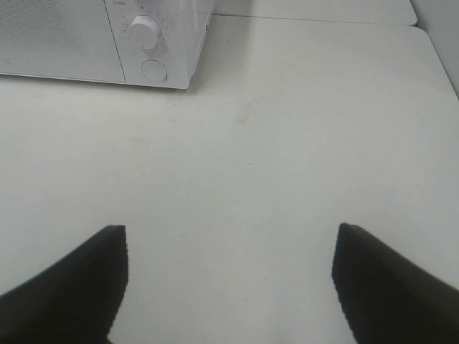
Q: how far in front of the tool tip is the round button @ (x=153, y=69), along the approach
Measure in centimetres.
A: approximately 41 centimetres
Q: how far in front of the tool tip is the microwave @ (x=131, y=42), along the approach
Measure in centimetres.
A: approximately 40 centimetres
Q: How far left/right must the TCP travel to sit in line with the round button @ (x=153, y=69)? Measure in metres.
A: left: 0.10 metres
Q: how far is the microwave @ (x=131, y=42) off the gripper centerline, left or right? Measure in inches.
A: left: 5 inches
